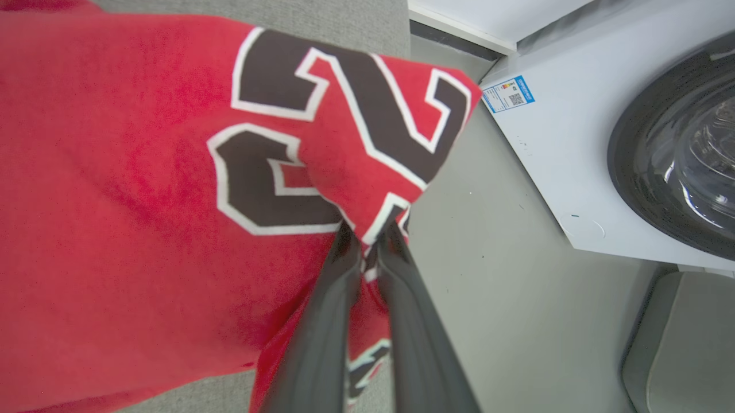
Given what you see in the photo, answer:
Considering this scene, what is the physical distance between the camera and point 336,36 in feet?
0.565

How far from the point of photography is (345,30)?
176 mm

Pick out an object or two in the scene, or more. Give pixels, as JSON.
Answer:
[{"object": "grey floor", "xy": [505, 299]}, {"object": "white washing machine", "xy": [580, 148]}, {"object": "garment", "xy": [144, 189]}]

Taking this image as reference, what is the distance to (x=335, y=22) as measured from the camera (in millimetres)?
172
